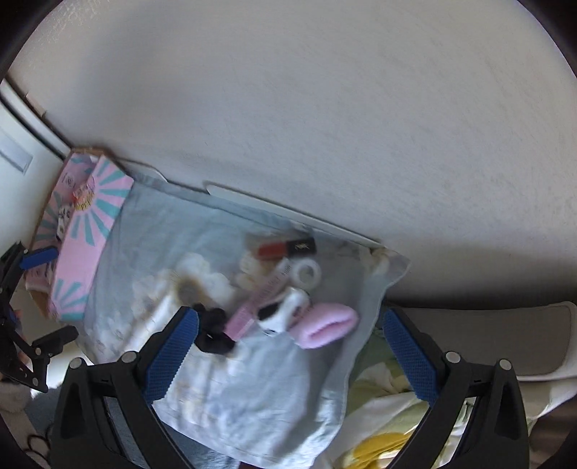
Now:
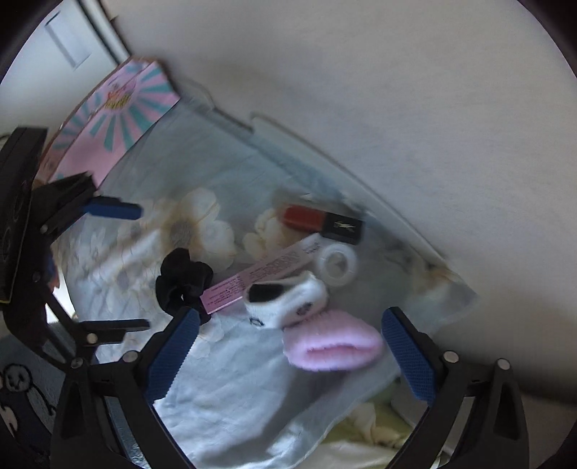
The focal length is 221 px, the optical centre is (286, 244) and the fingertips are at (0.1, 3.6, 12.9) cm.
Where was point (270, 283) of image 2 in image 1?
[268, 304]
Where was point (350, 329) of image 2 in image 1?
[331, 312]
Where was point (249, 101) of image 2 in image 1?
[196, 173]
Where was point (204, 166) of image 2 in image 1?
[182, 234]
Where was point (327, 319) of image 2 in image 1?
[314, 312]
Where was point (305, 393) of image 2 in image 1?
[322, 366]
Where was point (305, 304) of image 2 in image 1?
[296, 308]
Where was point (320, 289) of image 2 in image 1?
[302, 295]
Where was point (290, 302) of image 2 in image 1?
[286, 311]
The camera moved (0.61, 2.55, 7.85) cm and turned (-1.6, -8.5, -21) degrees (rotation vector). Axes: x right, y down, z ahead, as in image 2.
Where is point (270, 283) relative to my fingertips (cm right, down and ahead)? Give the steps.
Same point in image 1: (268, 304)
Lens distortion: small
Corrected for the turn = (268, 304) rotated by (1.6, 8.5, 21) degrees = (281, 293)
Disparity in x = 281 - 270 = 11 px
Pixels from centre = 281 - 286 = -5 px
Depth = (focal length × move right - pixels from centre × move ahead) / disparity = (221 × 0.61 - (-5) × 7.85) / 11 = (134.81 - (-39.25)) / 11 = 174.06 / 11 = 15.8 cm
Right of the camera = (x - centre x) × depth / focal length = (270 - 286) × 15.8 / 221 = -1.1 cm
Down from the camera = (y - centre y) × depth / focal length = (283 - 244) × 15.8 / 221 = 2.8 cm
From the fingertips = (right, down, depth) - fingertips = (-1.1, 2.8, 15.8) - (0.1, 3.6, 12.9) = (-1.2, -0.8, 2.9) cm
If I closed now, would that point be between the fingertips? no
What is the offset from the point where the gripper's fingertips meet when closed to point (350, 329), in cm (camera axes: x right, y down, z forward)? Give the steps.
Same point in image 1: (331, 312)
Lens distortion: too large to triangulate
Depth by eye ≈ 14.4 cm
Right of the camera ≈ 4.6 cm
Down from the camera ≈ 6.1 cm
From the fingertips = (right, down, depth) - fingertips = (4.6, 6.1, 14.4) - (0.1, 3.6, 12.9) = (4.5, 2.5, 1.5) cm
If I closed now, would that point be between the fingertips? no
